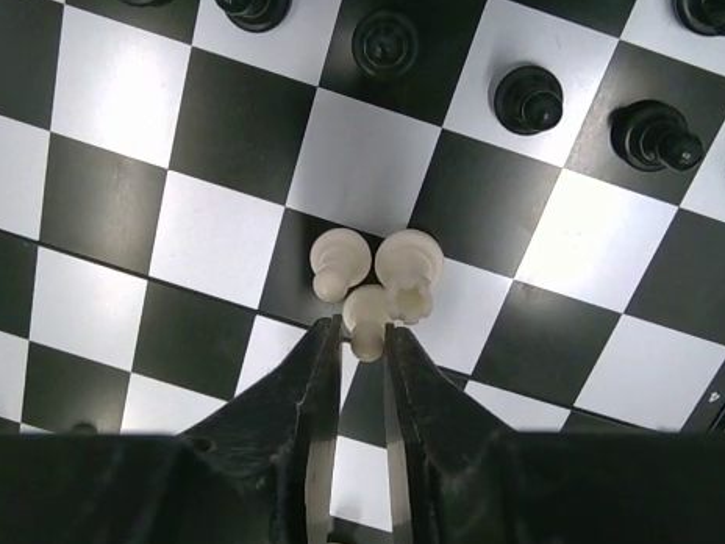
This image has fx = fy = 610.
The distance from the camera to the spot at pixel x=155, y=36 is 145 millimetres.
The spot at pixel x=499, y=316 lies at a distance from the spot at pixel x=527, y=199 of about 33 millimetres.
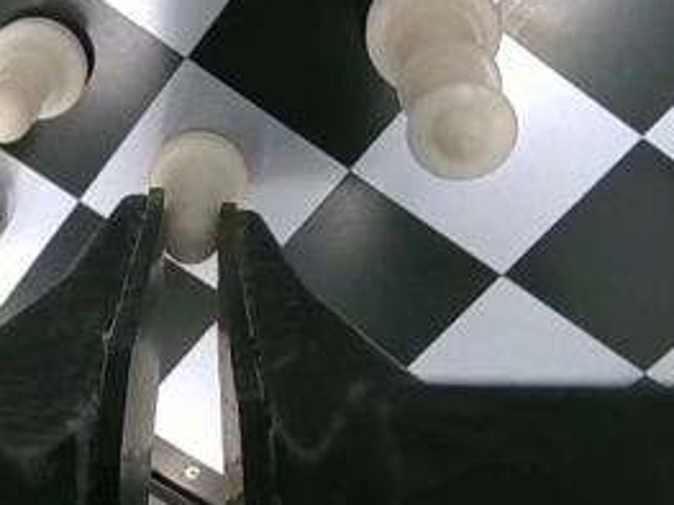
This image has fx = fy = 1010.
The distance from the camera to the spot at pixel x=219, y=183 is 153 millimetres.
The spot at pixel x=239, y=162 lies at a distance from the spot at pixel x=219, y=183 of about 6 millimetres.
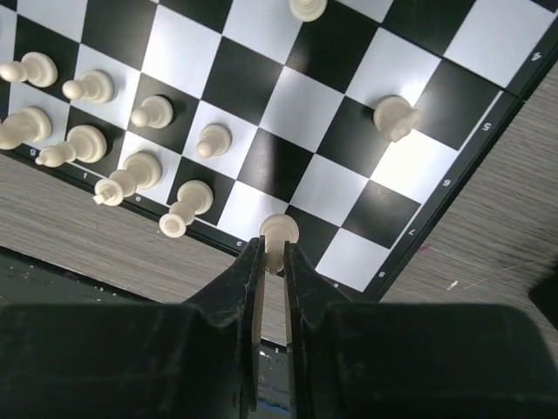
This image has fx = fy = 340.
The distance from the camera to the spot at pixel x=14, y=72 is 150 millimetres.
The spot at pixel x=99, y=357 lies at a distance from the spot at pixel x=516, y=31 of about 185 millimetres.
